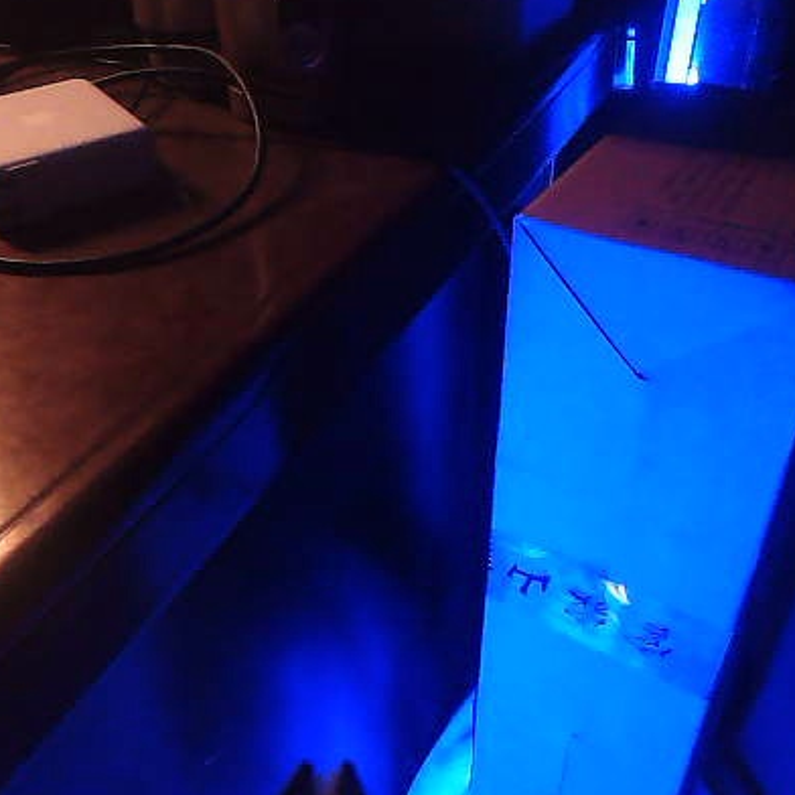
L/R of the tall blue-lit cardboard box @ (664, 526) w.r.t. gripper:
right
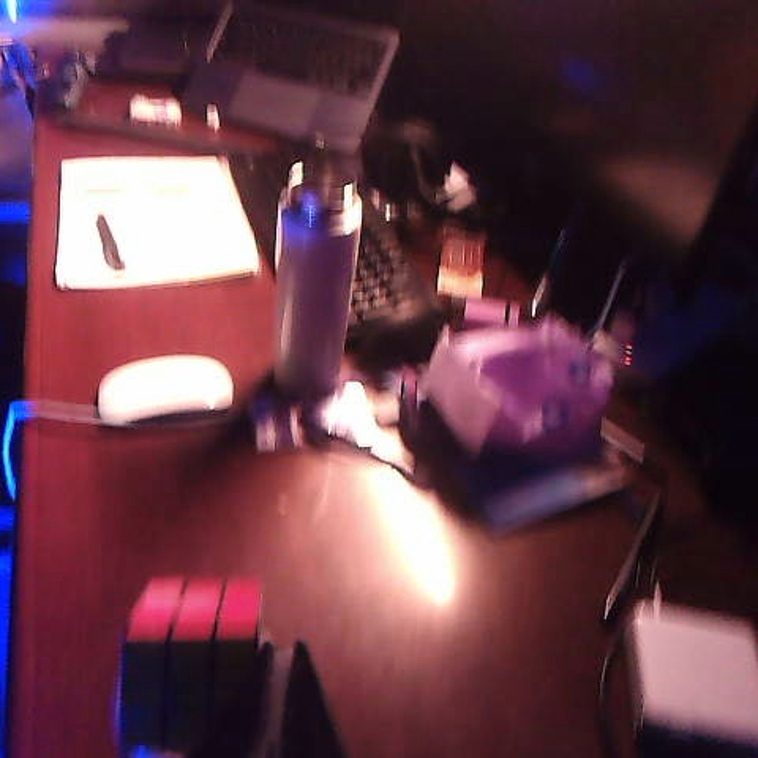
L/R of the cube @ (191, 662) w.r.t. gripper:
left
